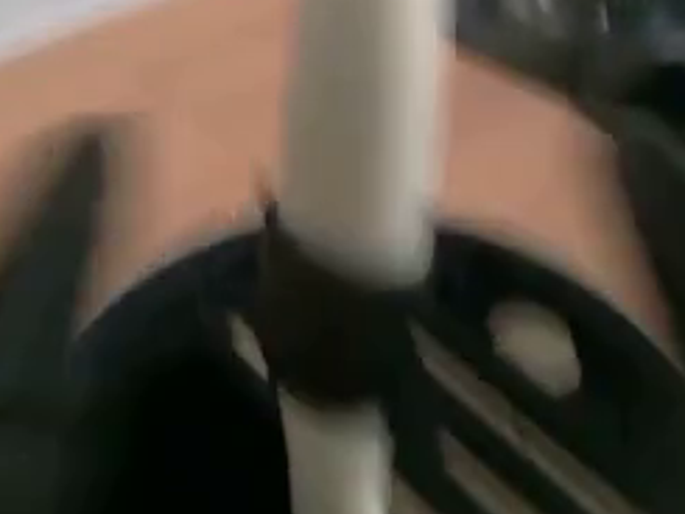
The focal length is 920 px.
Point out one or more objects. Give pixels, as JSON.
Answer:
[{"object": "holder", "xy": [527, 476]}, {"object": "handle", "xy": [364, 85]}]

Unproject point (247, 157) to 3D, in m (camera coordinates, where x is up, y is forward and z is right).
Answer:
(0.065, 0.586, -0.063)

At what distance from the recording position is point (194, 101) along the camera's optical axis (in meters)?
0.630

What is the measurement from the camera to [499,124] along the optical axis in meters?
0.627

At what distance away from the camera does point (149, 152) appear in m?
0.580

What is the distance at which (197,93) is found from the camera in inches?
25.19

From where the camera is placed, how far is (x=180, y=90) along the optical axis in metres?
0.642

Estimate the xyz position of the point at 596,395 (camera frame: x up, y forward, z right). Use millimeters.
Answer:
(-28, 193, 52)

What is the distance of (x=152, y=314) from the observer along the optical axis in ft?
0.656

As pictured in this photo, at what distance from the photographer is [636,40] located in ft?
2.207

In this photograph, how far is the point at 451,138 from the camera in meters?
0.610
